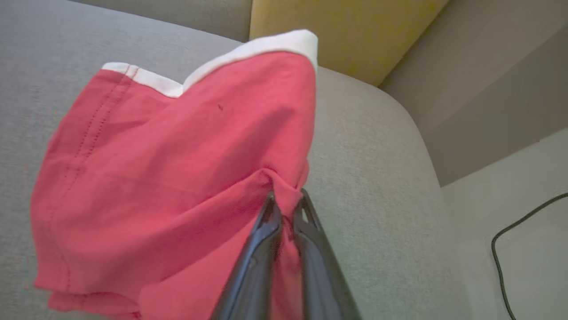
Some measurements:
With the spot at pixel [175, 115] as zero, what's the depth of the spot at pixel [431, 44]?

23.1 centimeters

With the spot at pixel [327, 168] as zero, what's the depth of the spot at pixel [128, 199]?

-10.9 centimeters

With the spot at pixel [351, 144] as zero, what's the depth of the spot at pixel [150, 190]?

-14.4 centimeters

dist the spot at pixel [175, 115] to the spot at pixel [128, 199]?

6.4 centimeters

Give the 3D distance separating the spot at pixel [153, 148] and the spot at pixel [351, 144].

22.3 centimeters

